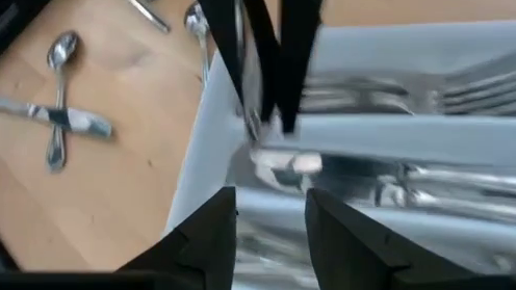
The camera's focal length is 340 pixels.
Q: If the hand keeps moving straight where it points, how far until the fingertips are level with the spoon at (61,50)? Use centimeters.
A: That'd be 31.2 centimeters.
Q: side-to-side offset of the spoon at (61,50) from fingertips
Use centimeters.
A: From here, 22.4 centimeters left.
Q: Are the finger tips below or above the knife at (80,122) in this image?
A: In the image, the finger tips are below the knife at (80,122).
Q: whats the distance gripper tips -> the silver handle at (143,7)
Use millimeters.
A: About 346 millimeters straight-line.
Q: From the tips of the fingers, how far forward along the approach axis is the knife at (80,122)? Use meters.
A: About 0.230 meters, forward only.
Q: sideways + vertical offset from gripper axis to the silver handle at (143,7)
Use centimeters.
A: Shift 12.5 centimeters left and 6.6 centimeters up.
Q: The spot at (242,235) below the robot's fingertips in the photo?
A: Yes.
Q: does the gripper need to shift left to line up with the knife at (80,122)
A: Yes.
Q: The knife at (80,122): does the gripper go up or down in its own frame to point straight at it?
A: It's down.
